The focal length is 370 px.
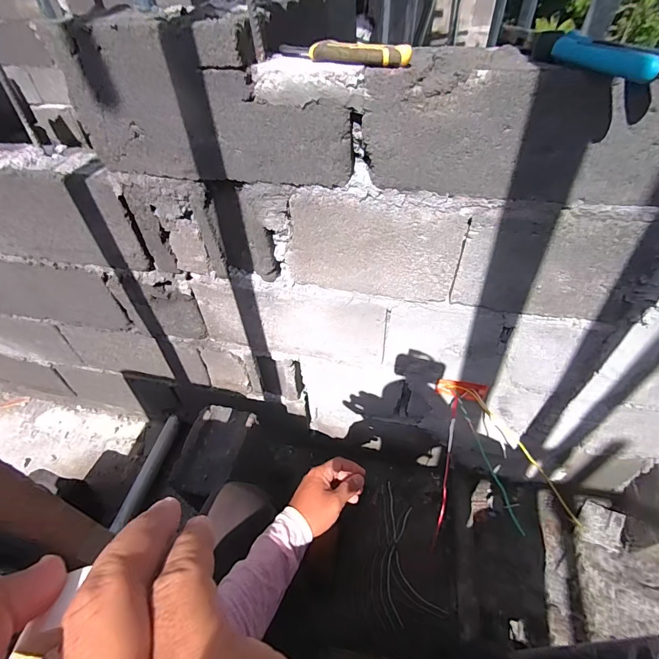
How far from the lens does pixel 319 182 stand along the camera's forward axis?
533 mm

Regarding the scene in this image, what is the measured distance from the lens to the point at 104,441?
1.22m

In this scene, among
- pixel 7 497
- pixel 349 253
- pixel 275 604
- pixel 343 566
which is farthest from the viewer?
pixel 343 566

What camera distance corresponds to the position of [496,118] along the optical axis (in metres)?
0.43

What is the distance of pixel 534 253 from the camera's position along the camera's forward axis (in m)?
0.54

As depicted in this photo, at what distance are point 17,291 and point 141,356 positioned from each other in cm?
32.1

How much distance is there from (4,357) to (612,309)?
5.347 ft

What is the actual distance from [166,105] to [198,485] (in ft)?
2.14

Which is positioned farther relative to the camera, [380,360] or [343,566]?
[343,566]

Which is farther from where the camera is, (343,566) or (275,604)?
(343,566)

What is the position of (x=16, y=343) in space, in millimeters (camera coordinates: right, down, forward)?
(-927, 41, 1095)

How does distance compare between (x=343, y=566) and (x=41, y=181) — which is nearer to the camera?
(x=41, y=181)

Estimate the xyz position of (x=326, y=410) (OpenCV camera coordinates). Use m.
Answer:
(-0.007, 0.218, 0.991)

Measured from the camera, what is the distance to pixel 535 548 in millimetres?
953

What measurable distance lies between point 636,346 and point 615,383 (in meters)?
0.11

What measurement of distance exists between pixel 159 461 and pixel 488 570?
965 millimetres

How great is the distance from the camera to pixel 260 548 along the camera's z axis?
455 millimetres

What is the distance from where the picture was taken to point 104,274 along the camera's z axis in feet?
2.57

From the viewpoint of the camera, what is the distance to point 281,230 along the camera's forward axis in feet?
2.01

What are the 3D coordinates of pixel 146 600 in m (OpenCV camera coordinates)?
(-0.056, 0.083, 0.113)

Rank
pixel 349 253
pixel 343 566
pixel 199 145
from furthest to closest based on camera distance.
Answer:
pixel 343 566, pixel 349 253, pixel 199 145

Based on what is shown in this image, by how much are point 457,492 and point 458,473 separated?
2.02 inches

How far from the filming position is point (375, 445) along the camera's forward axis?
3.451 ft
